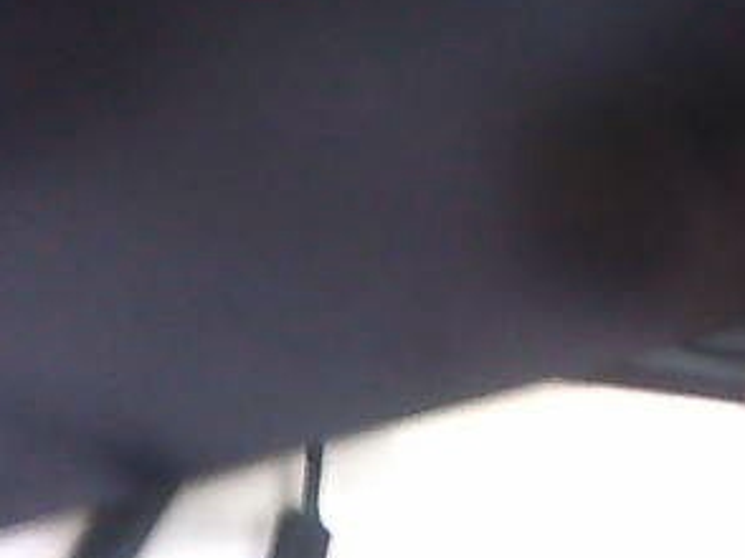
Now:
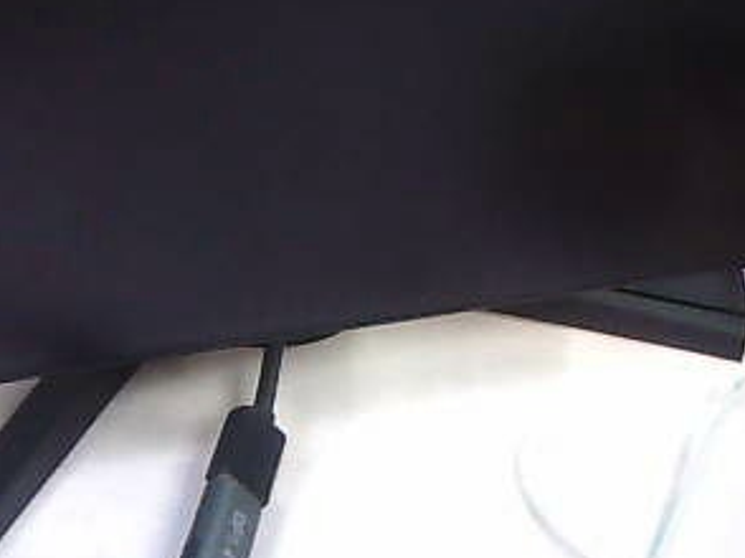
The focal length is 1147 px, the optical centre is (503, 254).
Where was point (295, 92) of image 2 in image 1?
[314, 232]
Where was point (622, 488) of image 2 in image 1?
[649, 550]
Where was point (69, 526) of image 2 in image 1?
out of view
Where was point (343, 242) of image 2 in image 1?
[370, 352]
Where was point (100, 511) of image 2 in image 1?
out of view
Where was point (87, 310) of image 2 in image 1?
[144, 441]
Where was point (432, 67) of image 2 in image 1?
[438, 192]
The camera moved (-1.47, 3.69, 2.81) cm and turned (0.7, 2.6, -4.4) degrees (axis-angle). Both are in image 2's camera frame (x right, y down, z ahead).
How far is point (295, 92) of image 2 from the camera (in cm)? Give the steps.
Match in image 1: (314, 232)
Lens distortion: small
With the camera's turn undone = (314, 232) rotated by (-0.7, -2.6, 4.4) degrees = (262, 229)
Parallax in y = 229 - 92 = 137 px
Pixels from centre = 229 - 254 = -25 px
Depth = (focal length × move down - pixels from centre × move ahead) / parallax = (1147 × 3.69 - (-25) × 2.81) / 137 = (4232.43 - (-70.25)) / 137 = 4302.68 / 137 = 31.4 cm
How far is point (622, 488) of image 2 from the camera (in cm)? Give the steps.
Match in image 1: (649, 550)
Lens distortion: small
With the camera's turn undone = (649, 550) rotated by (-0.7, -2.6, 4.4) degrees = (573, 572)
Parallax in y = 572 - 488 = 84 px
Pixels from centre = 572 - 254 = 318 px
Depth = (focal length × move down - pixels from centre × move ahead) / parallax = (1147 × 3.69 - 318 × 2.81) / 84 = (4232.43 - 893.58) / 84 = 3338.85 / 84 = 39.7 cm
